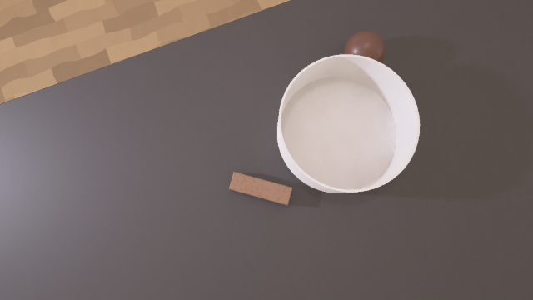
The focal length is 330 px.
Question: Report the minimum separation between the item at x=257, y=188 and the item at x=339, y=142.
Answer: ~12 mm

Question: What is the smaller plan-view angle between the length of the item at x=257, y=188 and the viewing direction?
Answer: ~74 degrees

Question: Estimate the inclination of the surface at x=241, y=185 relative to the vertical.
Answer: ~90 degrees

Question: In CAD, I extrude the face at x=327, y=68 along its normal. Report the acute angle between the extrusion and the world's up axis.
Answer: ~90 degrees

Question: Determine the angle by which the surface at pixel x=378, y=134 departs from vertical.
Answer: ~90 degrees

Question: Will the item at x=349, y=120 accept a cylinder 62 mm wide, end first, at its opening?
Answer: yes

